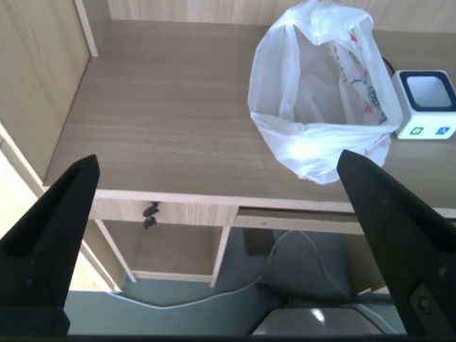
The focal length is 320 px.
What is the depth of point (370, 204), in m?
0.108
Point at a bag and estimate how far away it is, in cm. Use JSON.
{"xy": [324, 103], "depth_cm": 58.0}
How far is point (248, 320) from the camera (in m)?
1.024
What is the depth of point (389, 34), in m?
0.723
